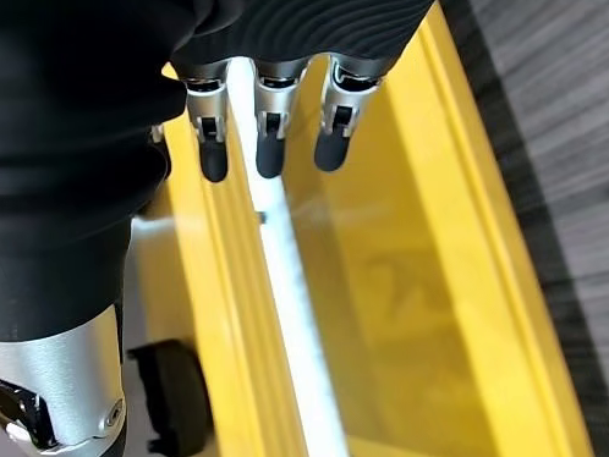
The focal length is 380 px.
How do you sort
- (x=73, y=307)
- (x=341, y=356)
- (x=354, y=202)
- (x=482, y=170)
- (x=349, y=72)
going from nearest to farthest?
1. (x=73, y=307)
2. (x=349, y=72)
3. (x=482, y=170)
4. (x=354, y=202)
5. (x=341, y=356)

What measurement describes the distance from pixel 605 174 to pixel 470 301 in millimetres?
252

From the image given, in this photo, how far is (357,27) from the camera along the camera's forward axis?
97 mm

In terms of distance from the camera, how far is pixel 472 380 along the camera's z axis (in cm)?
53.6

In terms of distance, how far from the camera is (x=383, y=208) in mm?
624

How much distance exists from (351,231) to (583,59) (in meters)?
0.390

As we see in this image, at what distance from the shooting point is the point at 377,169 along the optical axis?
2.059 ft

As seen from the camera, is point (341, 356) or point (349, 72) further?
point (341, 356)

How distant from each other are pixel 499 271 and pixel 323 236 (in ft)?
1.078

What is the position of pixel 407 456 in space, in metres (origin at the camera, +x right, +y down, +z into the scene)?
(0.165, 0.369, 0.641)

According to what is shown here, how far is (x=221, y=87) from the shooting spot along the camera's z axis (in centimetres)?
14.3

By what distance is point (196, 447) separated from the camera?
1.118ft

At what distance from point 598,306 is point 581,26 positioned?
0.382 metres

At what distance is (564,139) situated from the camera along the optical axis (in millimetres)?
603

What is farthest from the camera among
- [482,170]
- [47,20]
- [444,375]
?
[444,375]

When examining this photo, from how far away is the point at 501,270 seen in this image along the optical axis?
0.495 metres

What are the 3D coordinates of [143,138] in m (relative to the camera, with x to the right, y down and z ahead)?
(-0.028, -0.016, 0.065)

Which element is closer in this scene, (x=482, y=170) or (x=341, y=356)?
(x=482, y=170)

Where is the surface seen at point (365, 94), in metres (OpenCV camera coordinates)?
(0.021, -0.048, 0.143)

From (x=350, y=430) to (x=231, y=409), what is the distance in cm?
56.2

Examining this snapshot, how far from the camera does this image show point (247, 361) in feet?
0.820

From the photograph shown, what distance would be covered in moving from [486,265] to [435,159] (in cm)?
15.1

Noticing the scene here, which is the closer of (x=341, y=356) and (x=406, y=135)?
(x=406, y=135)
